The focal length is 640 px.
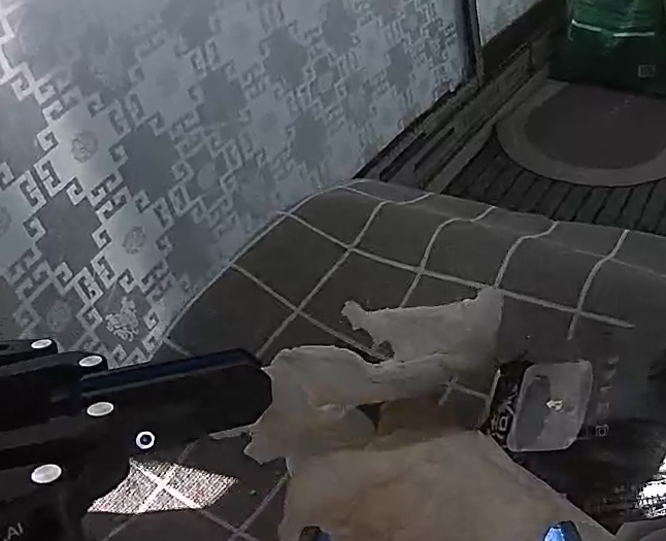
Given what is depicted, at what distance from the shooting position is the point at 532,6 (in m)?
1.330

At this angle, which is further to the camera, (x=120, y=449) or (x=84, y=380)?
(x=84, y=380)

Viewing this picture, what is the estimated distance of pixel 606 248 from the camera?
24.5 cm

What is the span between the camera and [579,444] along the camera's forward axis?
14.8 cm

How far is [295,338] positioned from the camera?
22.8cm

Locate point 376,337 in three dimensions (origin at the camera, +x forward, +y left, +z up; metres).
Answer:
(0.187, -0.013, -0.020)

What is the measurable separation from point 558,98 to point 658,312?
1.163 meters

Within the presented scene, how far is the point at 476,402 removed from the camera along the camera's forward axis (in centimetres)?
17.9

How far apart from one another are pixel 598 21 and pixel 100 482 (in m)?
1.323

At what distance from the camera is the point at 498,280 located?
8.98 inches

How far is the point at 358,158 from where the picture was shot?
0.909 metres

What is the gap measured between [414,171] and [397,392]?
0.864 meters

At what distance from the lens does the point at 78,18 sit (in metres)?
0.515

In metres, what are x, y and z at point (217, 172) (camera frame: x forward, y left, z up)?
(0.705, 0.132, 0.112)

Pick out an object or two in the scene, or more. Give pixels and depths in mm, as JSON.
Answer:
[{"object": "white tissue", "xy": [398, 350], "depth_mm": 182}]

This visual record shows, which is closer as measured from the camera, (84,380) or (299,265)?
(84,380)

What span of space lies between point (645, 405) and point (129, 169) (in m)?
0.563

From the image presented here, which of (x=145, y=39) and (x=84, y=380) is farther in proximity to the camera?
(x=145, y=39)
